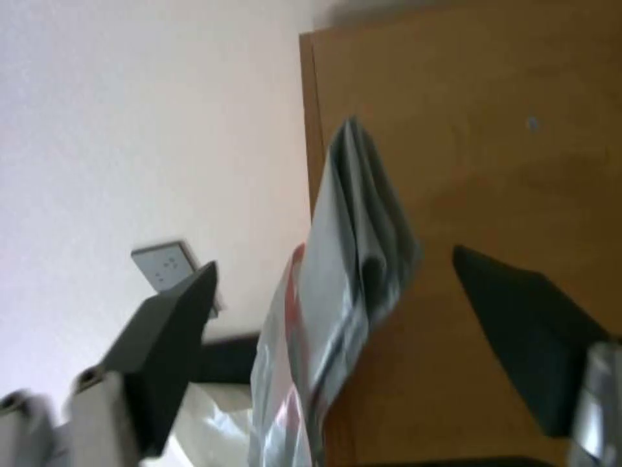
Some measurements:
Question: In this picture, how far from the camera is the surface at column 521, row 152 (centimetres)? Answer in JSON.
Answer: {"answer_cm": 20.4}

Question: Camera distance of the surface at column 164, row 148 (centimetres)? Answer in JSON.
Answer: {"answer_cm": 40.0}

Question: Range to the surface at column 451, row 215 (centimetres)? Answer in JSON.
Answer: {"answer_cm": 18.7}

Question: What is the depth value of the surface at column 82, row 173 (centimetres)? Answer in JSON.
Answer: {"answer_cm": 41.2}

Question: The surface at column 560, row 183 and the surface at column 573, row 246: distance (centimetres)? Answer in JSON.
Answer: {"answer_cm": 3.7}

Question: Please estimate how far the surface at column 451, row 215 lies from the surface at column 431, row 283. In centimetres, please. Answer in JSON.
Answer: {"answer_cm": 3.9}

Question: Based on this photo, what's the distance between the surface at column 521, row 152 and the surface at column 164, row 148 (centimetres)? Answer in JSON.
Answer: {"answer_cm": 38.2}

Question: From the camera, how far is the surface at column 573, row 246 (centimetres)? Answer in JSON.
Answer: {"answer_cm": 16.6}

